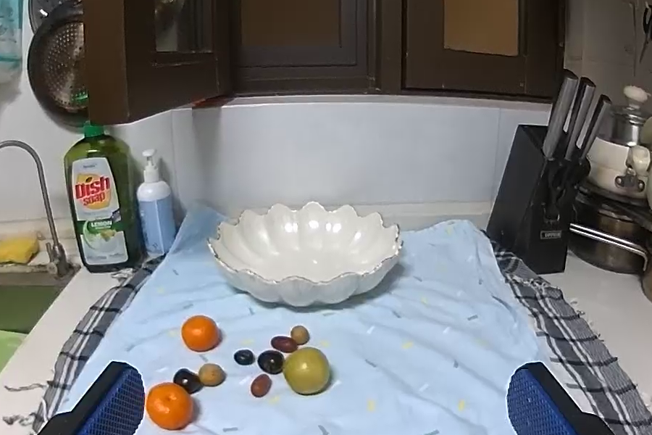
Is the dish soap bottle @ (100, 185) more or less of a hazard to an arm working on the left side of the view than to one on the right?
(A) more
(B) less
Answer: (A)
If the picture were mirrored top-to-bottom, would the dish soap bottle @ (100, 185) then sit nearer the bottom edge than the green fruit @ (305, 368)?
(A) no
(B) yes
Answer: (B)
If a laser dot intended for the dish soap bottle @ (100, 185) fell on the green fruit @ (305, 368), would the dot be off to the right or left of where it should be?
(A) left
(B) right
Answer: (B)
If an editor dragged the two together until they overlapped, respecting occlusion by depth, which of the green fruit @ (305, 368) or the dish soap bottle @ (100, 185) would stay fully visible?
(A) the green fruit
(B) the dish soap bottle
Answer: (A)
